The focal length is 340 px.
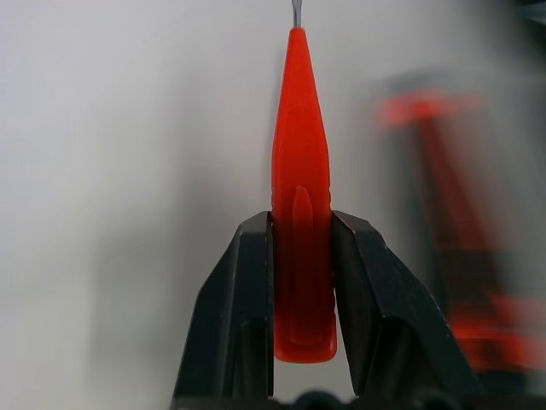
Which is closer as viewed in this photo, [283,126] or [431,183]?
[283,126]

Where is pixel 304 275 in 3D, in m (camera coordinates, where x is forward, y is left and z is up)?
(0.086, -0.008, -0.017)

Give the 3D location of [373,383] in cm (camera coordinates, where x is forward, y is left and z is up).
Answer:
(6.5, -2.0, -3.5)

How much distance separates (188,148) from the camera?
0.452ft

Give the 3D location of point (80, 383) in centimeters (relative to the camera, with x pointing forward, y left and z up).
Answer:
(9.7, 5.6, -5.2)

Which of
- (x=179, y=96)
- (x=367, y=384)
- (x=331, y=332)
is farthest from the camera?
(x=179, y=96)

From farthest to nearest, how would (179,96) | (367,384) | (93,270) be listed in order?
(179,96) → (93,270) → (367,384)

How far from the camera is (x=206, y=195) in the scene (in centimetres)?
12.9

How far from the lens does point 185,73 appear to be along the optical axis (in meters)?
0.153

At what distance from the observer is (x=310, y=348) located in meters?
0.086

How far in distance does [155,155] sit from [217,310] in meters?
0.090

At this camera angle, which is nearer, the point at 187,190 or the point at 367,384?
the point at 367,384

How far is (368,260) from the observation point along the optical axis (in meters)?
0.068

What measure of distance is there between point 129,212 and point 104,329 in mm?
41

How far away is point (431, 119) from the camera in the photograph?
147 millimetres

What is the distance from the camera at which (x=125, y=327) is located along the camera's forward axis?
0.105 m

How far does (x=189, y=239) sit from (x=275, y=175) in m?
0.046

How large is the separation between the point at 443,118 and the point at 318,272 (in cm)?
11.8

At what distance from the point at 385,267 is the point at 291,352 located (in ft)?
0.121

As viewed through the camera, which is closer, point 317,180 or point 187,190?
point 317,180

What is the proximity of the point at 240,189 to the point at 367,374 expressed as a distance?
8.4 cm

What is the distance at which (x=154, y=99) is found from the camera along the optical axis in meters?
0.145

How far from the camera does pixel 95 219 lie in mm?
119
